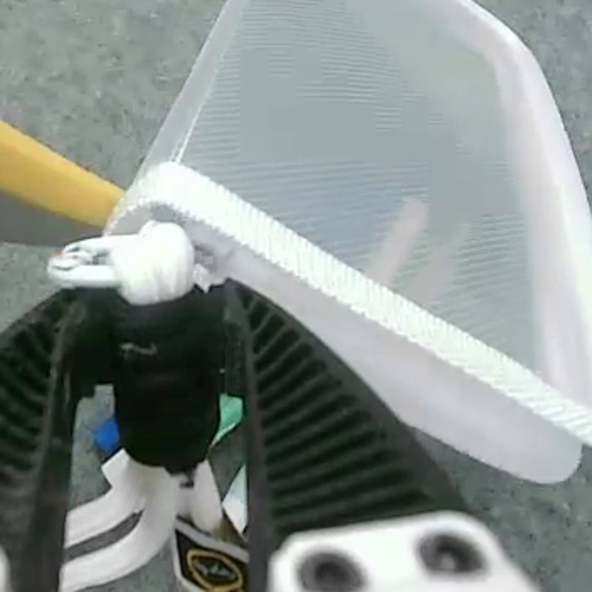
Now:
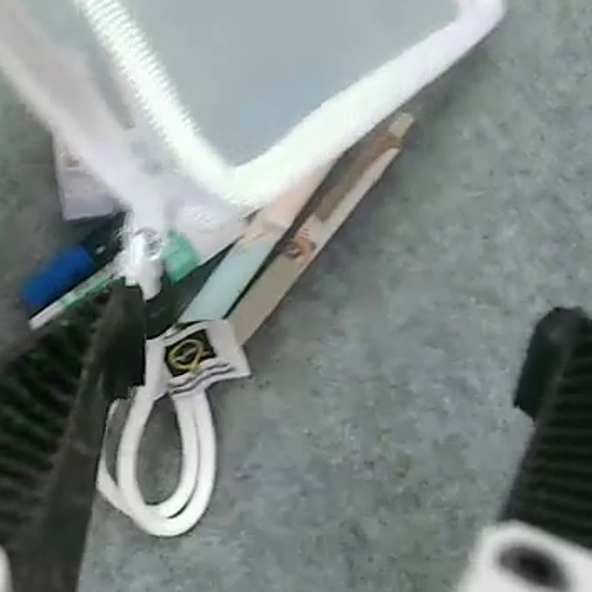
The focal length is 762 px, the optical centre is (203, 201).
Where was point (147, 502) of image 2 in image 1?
out of view
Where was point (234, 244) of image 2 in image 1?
hidden
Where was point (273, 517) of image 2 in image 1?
out of view
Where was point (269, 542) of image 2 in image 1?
out of view
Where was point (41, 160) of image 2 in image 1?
hidden
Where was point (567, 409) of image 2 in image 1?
on the gripper
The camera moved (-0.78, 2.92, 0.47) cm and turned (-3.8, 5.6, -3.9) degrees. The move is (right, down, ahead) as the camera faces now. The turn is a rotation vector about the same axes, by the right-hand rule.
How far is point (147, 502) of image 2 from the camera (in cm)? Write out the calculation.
Match in image 1: out of view, so can't triangulate
Depth ≈ 25.6 cm
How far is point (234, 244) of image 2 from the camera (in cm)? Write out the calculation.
Match in image 1: hidden, so can't triangulate
Depth ≈ 26.9 cm
